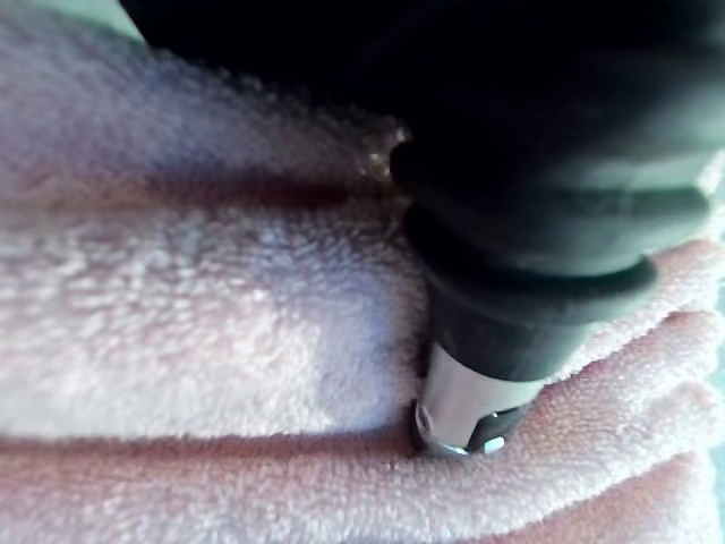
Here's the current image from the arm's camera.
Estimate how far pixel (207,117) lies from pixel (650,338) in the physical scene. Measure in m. 0.124 m
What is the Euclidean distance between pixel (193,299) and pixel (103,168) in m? 0.035 m
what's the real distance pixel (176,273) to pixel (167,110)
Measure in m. 0.037 m
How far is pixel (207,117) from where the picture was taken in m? 0.078 m
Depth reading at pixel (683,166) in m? 0.060 m
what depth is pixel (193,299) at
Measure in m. 0.077 m
